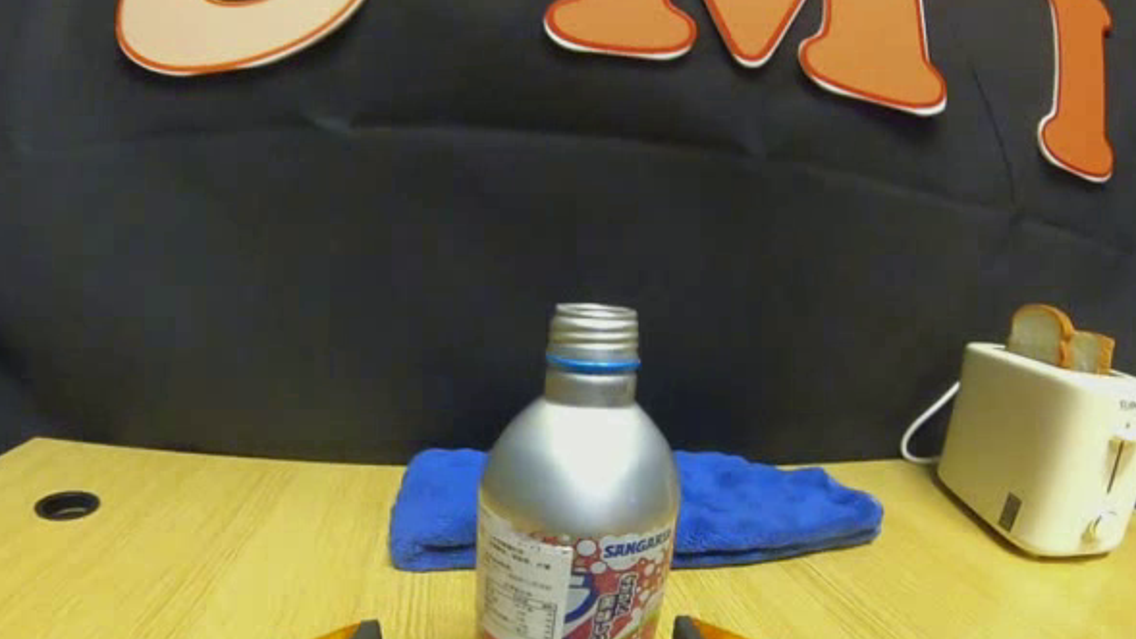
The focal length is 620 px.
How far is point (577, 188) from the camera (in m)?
0.437
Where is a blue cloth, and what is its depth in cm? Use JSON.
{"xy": [758, 514], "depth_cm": 38.5}
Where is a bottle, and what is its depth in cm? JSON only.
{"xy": [579, 475], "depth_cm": 15.5}
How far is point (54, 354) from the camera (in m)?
0.453
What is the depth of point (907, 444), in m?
0.565
